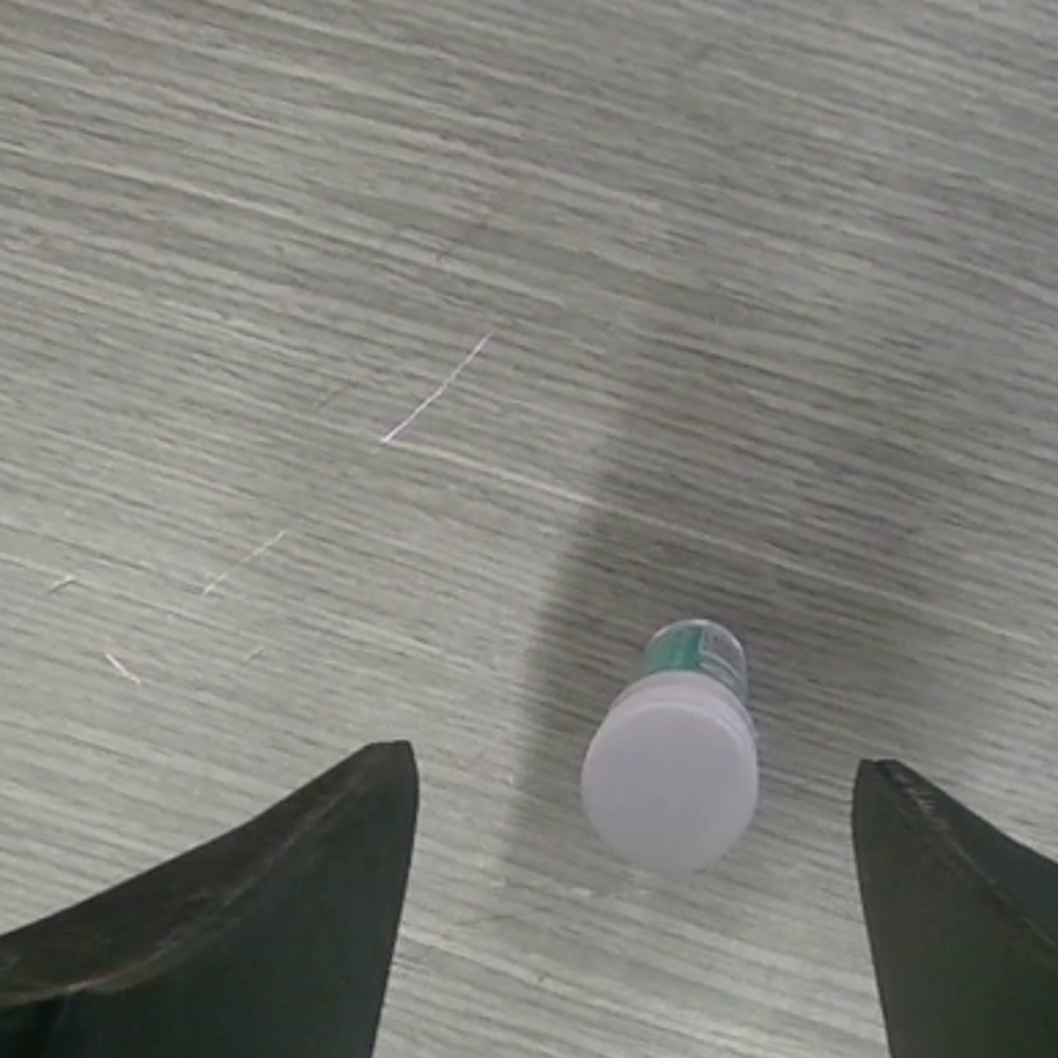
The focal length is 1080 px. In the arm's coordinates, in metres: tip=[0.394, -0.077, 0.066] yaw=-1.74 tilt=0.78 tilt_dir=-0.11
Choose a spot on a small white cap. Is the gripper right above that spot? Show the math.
Small white cap: pixel (694, 782)
Where the gripper would land: (648, 727)
Error right in the image ≈ 0.009 m
Error up in the image ≈ 0.002 m
Image right, in the arm's axes = (cos(yaw), sin(yaw)) = (cos(-1.74), sin(-1.74)) = (-0.168, -0.986)
Image up, in the arm's axes = (-sin(yaw), cos(yaw)) = (0.986, -0.168)
Move = error right · image right + error up · image up = 0.009 · (-0.168, -0.986) + 0.002 · (0.986, -0.168) = (0.000, -0.009) m
Goal = tip + move = (0.394, -0.077) + (0.000, -0.009) = (0.394, -0.086) m
Distance to move = √(0.000² + (-0.009)²) = 0.009 m
Lined up (within 0.02 m)? 0.009 < 0.02, so yes
